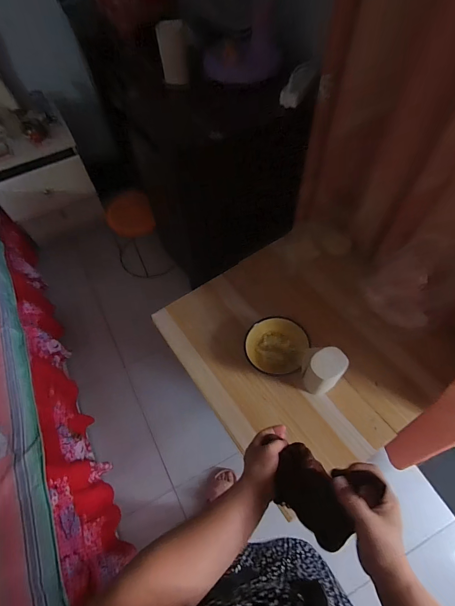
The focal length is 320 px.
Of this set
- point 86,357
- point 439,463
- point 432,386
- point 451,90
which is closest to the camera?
point 451,90

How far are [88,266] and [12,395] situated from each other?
3.048 ft

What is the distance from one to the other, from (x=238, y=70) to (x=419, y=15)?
2.041 ft

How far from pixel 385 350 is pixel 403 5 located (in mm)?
751

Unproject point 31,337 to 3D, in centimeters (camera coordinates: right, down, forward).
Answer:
(-74.0, 14.6, 119.1)

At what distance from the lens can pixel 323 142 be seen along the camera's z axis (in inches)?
41.46

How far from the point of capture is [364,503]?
325mm

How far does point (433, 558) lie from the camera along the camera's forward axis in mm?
1036

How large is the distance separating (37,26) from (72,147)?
487 mm

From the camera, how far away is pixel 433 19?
2.266 feet

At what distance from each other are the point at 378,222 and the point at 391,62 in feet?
1.188

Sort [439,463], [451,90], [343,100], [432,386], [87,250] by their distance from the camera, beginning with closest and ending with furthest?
[451,90] → [432,386] → [343,100] → [439,463] → [87,250]

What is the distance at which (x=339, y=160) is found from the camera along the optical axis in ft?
3.380

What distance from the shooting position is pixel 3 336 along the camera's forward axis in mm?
1036

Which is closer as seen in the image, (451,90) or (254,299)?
(451,90)

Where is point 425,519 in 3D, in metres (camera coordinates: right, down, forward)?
(0.756, 0.835, 1.082)

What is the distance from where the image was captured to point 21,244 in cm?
162.6

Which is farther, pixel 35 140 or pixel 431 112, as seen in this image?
pixel 35 140

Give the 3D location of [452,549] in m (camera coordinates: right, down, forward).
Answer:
(0.824, 0.909, 1.020)

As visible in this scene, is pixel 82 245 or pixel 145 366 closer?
pixel 145 366

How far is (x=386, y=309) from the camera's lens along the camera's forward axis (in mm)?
882

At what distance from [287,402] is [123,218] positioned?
123.1 cm

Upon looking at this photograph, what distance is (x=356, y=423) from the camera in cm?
77.5
